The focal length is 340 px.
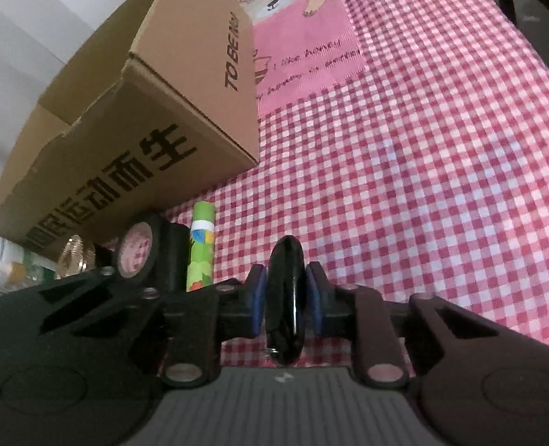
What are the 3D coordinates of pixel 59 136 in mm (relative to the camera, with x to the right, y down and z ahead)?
(-132, -50, 175)

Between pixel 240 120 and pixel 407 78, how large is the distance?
0.11 m

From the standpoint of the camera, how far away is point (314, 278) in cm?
11.8

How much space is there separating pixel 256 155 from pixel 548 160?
17.8cm

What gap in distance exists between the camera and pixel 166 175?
224mm

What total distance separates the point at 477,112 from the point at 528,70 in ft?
0.15

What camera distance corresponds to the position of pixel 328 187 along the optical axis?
18.9 centimetres

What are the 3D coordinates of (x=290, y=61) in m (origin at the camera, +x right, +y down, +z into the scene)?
(0.012, -0.131, 0.257)

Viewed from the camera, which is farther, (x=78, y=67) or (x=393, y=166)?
(x=78, y=67)

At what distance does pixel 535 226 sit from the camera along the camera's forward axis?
11.8 centimetres

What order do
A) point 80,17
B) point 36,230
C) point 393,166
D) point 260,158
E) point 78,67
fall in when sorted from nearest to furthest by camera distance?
point 393,166 → point 260,158 → point 36,230 → point 78,67 → point 80,17

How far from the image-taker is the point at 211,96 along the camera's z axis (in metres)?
0.21

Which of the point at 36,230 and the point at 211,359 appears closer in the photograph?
the point at 211,359

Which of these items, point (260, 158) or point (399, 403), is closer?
point (399, 403)

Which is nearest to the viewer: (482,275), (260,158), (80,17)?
(482,275)

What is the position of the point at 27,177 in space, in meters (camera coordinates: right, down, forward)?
(-0.184, -0.029, 0.206)

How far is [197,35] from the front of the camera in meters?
0.22

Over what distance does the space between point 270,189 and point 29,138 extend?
1.200ft

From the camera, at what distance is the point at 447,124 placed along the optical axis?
0.527 ft

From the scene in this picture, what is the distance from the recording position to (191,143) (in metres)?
0.20

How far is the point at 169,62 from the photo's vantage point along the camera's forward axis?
17.9 centimetres

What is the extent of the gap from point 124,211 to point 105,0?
5.093ft

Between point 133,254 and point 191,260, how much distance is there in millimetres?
74
